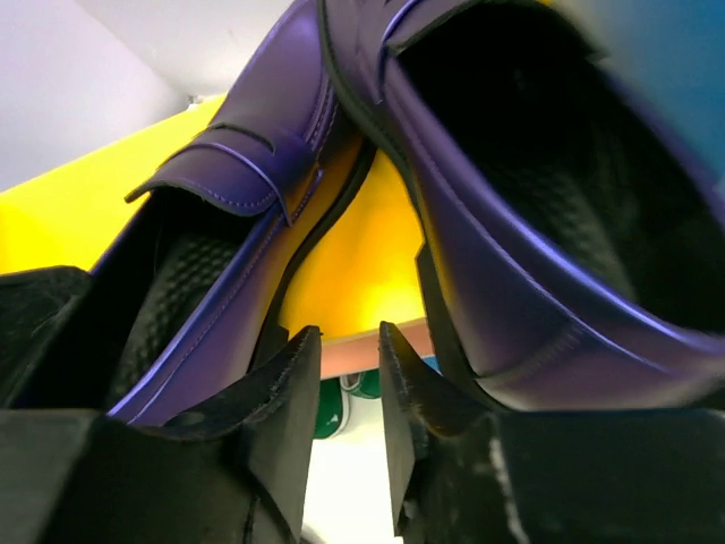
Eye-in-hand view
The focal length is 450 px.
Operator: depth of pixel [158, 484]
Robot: I'd estimate 4.3 cm.
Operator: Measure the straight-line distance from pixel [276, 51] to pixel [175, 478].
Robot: Around 22.6 cm.
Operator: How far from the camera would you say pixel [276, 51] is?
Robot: I'd estimate 22.6 cm.
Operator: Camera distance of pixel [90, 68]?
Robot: Pixel [90, 68] sits about 62.1 cm away.
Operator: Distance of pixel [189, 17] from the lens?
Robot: I'd estimate 60.7 cm.
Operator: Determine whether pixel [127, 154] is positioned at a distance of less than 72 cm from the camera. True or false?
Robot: true
